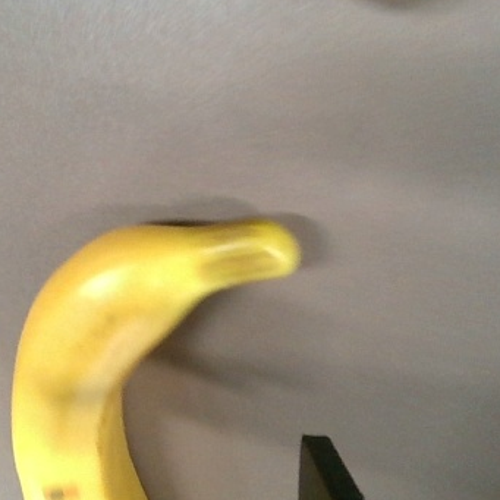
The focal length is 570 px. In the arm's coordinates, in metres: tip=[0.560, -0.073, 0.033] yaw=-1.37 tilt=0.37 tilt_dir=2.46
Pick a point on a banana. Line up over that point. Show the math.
Banana: at (91, 379)
Going straight down, the gripper lands at: (173, 386)
Offset right in the image: about -0.015 m
Offset up in the image: about 0.021 m
Image right, in the arm's axes = (cos(yaw), sin(yaw)) = (cos(-1.37), sin(-1.37)) = (0.199, -0.980)
Image up, in the arm's axes = (-sin(yaw), cos(yaw)) = (0.980, 0.199)
Move = offset right * image right + offset up * image up = -0.015 * (0.199, -0.980) + 0.021 * (0.980, 0.199) = (0.018, 0.019) m
New position = tip + move = (0.560, -0.073) + (0.018, 0.019) = (0.578, -0.054) m
Distance to move = sqrt(0.018^2 + 0.019^2) = 0.026 m
Already lined up (within 0.02 m)? 0.026 >= 0.02, so no
